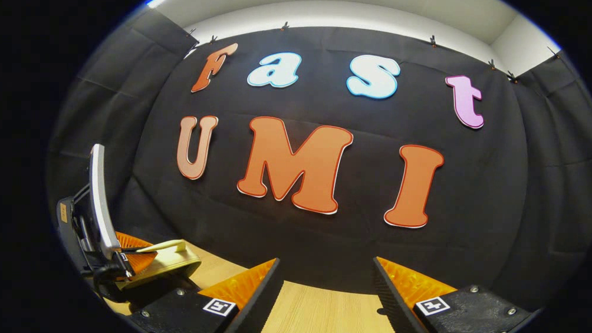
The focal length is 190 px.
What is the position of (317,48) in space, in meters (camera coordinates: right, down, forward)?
(0.063, -0.540, 0.622)

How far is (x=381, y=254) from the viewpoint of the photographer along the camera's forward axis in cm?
51.3

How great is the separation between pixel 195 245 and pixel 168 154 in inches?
18.44

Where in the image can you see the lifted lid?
(179,257)

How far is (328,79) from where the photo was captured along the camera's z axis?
590mm

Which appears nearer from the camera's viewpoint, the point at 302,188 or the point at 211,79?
the point at 302,188

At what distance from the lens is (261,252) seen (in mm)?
625

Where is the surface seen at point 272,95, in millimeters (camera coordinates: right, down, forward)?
(-90, -285, 636)

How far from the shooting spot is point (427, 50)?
508mm

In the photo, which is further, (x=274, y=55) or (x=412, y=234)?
(x=274, y=55)

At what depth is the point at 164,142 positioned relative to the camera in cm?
70.2

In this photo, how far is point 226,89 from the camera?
682mm

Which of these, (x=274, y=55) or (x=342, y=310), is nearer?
(x=342, y=310)

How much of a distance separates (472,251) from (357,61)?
3.066 ft

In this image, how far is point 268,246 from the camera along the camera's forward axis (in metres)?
0.616

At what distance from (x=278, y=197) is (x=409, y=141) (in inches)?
18.19

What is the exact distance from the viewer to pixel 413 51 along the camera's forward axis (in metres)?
0.522

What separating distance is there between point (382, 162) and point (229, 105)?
595 millimetres
